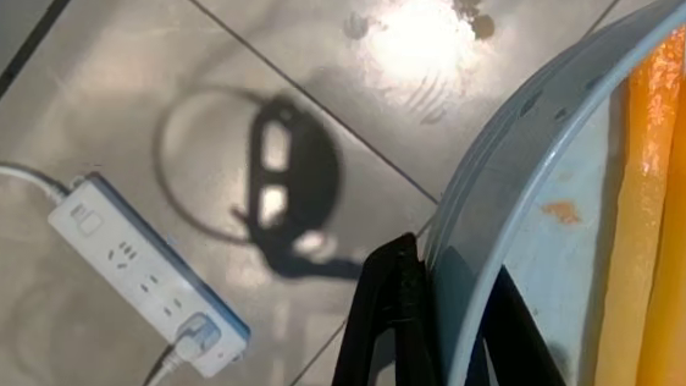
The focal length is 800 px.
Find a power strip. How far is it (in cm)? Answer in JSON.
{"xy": [94, 218], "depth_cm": 70.4}
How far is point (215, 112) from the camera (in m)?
0.72
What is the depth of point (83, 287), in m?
0.75
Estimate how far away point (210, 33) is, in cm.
69.8
